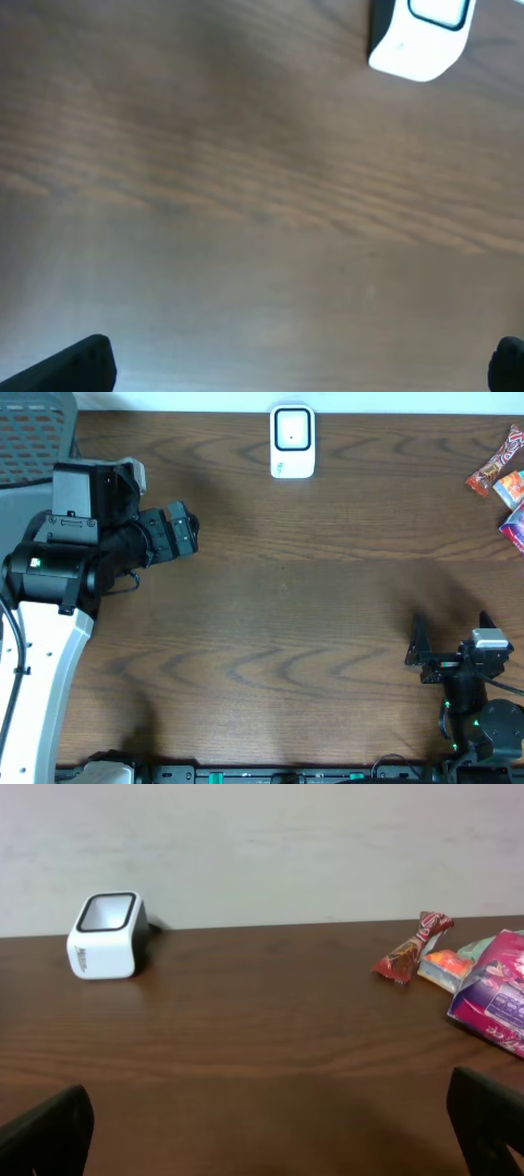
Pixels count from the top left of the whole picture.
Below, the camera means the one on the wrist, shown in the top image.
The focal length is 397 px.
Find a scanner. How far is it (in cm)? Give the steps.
Pixel: (421, 29)
Opposite edges: (368, 41), (466, 41)
Apparent size = 466 - 368 = 98 px
Physical size ~ 9.8 cm
Distance from the camera = focal length * physical size / apparent size = 397 * 9.8 / 98 = 39.7 cm
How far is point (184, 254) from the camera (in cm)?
33.5
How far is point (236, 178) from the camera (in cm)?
36.0
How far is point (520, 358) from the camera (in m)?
0.08
